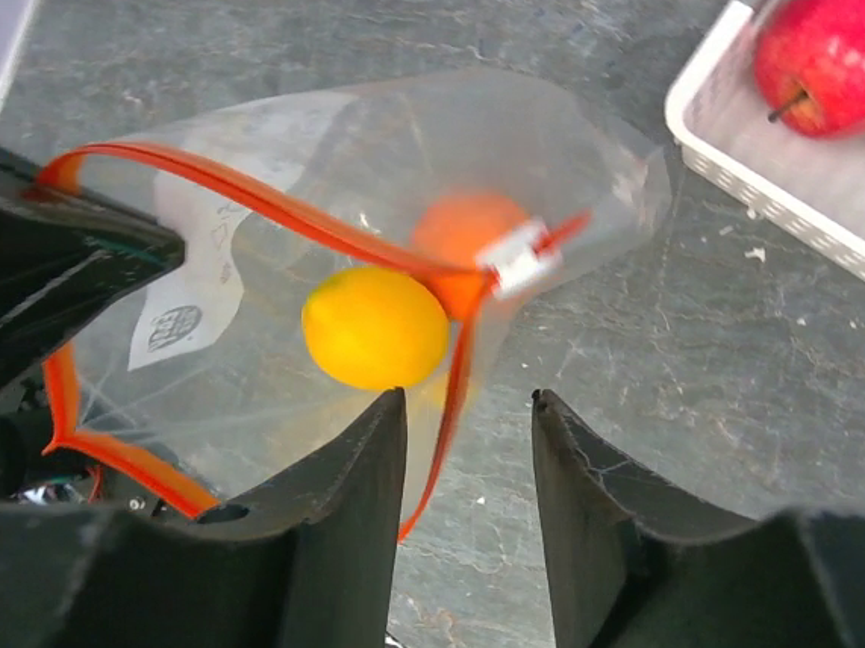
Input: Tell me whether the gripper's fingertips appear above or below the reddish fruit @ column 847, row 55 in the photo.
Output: below
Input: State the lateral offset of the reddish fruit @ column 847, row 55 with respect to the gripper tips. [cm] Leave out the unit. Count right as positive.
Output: 17.2
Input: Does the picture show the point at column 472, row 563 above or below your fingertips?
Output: below
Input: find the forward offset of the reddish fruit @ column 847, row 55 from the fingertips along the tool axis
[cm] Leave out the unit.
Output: 18.3
